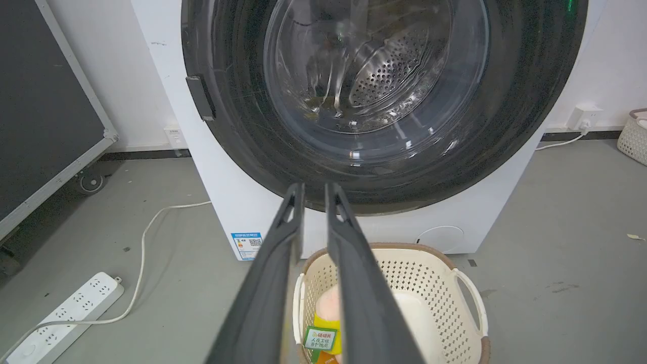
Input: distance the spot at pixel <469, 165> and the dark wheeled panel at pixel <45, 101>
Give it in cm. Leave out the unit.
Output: 116.5
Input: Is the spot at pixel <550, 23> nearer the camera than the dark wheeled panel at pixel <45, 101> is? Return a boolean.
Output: True
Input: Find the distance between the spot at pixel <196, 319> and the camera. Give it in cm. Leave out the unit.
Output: 56.3
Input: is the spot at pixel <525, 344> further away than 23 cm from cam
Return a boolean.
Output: True
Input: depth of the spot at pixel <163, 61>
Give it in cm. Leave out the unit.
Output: 33.4
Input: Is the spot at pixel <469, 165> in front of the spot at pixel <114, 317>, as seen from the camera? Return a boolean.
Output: True
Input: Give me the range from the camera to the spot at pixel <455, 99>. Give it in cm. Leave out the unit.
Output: 38.4
